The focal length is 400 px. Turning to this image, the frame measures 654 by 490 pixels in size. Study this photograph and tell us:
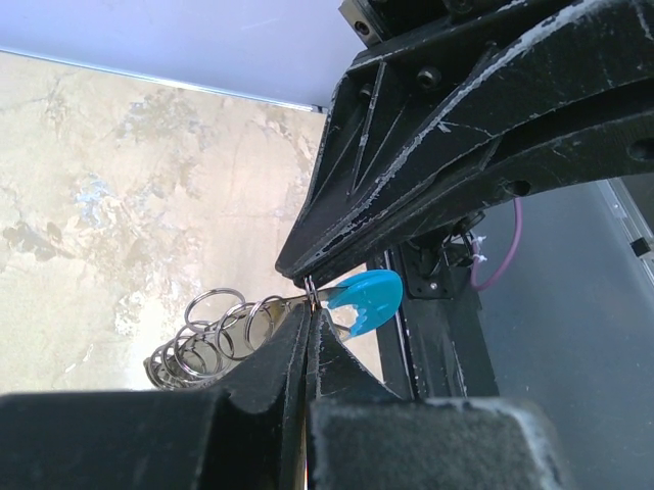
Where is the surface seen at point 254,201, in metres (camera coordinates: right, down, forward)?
(-0.106, -0.063, 0.537)

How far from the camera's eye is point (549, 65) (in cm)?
8.9

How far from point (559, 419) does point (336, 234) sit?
522 mm

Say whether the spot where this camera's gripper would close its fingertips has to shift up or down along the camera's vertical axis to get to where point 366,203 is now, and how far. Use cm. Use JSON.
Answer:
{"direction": "up", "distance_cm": 3.8}

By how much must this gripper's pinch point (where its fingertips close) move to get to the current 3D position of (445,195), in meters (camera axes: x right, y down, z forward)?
(0.042, -0.040, -0.028)

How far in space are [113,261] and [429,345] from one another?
15.16 inches

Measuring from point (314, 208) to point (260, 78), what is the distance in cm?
59.8

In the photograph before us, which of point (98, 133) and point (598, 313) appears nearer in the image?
point (98, 133)

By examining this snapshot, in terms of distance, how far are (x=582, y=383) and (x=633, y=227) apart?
1.337 ft

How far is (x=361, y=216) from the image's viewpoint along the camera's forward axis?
0.125 meters

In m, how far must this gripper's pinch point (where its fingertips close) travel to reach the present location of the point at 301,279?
0.015

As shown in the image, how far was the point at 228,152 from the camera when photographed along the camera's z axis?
1.857ft

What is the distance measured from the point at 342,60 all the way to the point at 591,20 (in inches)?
24.91

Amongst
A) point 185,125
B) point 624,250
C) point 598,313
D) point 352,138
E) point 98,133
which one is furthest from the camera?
point 624,250

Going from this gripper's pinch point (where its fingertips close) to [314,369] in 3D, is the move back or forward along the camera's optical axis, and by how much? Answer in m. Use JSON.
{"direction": "back", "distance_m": 0.061}

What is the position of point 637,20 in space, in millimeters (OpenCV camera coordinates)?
(59, -44, 77)

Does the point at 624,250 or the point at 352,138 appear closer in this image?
the point at 352,138

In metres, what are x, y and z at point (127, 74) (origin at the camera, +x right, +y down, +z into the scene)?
(-0.309, -0.261, 0.591)

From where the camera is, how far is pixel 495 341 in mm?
534

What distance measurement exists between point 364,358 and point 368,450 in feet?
1.499

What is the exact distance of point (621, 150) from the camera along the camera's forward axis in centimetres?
10.0

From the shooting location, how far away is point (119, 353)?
1.287ft

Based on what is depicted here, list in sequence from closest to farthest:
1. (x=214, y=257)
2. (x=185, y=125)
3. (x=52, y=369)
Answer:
(x=52, y=369)
(x=214, y=257)
(x=185, y=125)

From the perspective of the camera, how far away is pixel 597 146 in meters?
0.101

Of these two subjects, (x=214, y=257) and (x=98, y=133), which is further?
(x=98, y=133)

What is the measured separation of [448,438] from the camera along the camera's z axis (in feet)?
0.103

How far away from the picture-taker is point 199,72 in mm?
647
